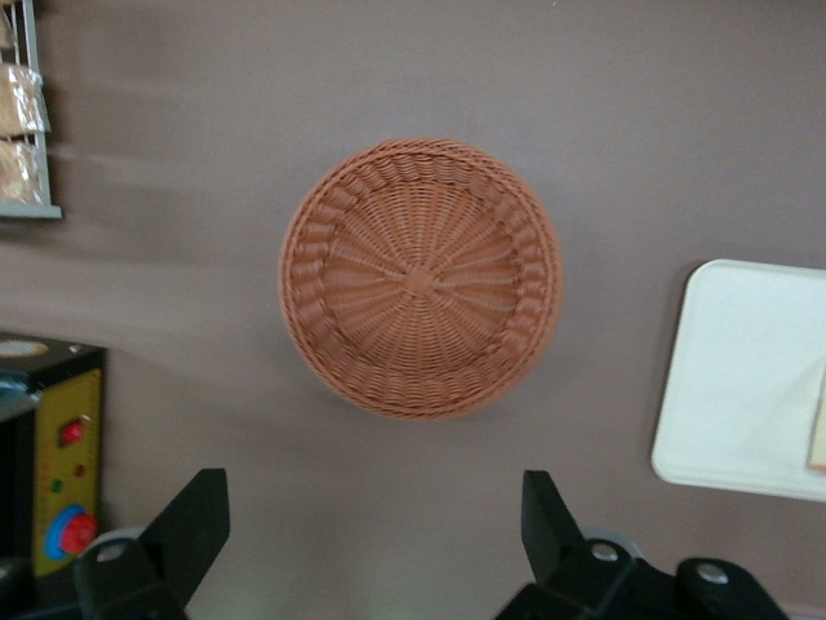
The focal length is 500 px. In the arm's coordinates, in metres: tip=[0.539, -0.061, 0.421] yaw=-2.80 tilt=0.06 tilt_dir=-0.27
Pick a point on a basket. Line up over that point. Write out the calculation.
Basket: at (421, 274)
Where the gripper would land: (421, 315)
Offset right in the image ≈ 0.002 m
Offset up in the image ≈ 0.046 m
Image right, in the arm's axes = (cos(yaw), sin(yaw)) = (cos(-2.80), sin(-2.80)) = (-0.942, -0.335)
Image up, in the arm's axes = (-sin(yaw), cos(yaw)) = (0.335, -0.942)
Move = offset right · image right + offset up · image up = 0.002 · (-0.942, -0.335) + 0.046 · (0.335, -0.942) = (0.014, -0.044) m
Goal = tip + move = (0.539, -0.061) + (0.014, -0.044) = (0.553, -0.105) m
Distance to move = √(0.014² + (-0.044)²) = 0.046 m
Lined up before moving (within 0.02 m)? 0.046 ≥ 0.02, so no
